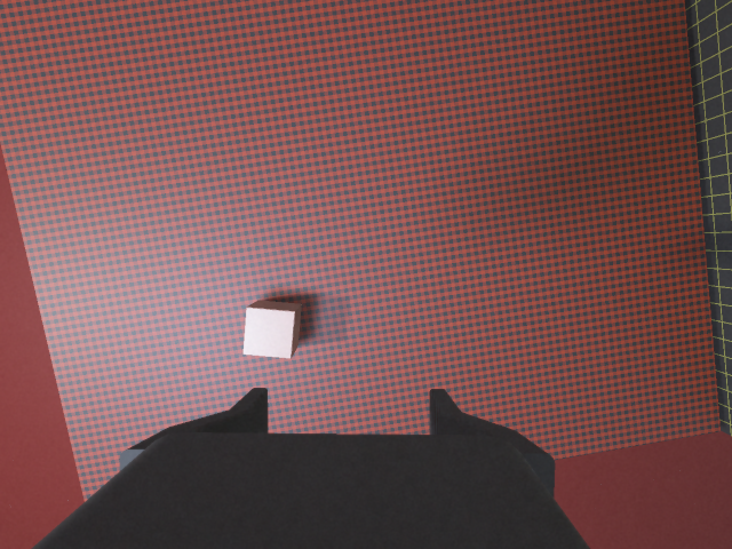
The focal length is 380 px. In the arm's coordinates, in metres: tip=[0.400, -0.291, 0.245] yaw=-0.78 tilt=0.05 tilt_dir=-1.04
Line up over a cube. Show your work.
Cube: pixel (271, 328)
Going straight down, the gripper lands at: (352, 305)
Gap right in the image ≈ -0.079 m
Gap up in the image ≈ -0.014 m
Image right, in the arm's axes = (cos(yaw), sin(yaw)) = (cos(-0.78), sin(-0.78)) = (0.711, -0.703)
Image up, in the arm's axes = (-sin(yaw), cos(yaw)) = (0.703, 0.711)
Move = gap right * image right + gap up * image up = -0.079 * (0.711, -0.703) + (-0.014) * (0.703, 0.711) = (-0.066, 0.046) m
New position = tip + move = (0.400, -0.291) + (-0.066, 0.046) = (0.334, -0.245) m
Length of the move = sqrt((-0.066)^2 + 0.046^2) = 0.080 m
Lined up before the move (within 0.02 m)? 0.080 >= 0.02, so no
